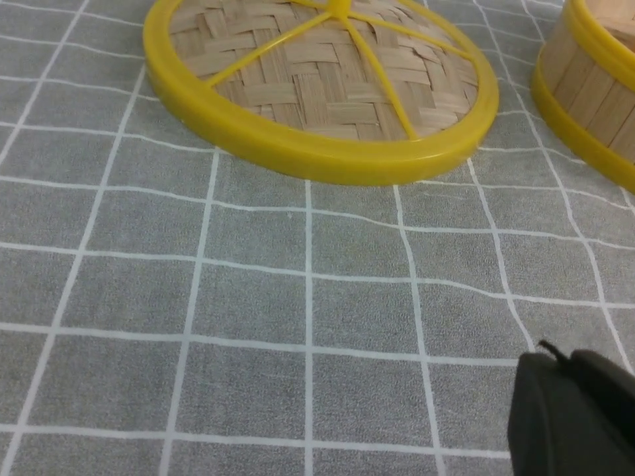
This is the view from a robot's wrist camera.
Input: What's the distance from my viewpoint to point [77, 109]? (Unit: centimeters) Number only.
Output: 31
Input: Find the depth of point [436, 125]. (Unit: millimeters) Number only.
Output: 334
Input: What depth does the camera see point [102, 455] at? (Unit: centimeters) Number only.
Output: 19
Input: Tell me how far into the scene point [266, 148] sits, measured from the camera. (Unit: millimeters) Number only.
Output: 300
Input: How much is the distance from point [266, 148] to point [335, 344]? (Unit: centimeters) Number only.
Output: 11
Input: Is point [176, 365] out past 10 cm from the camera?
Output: Yep
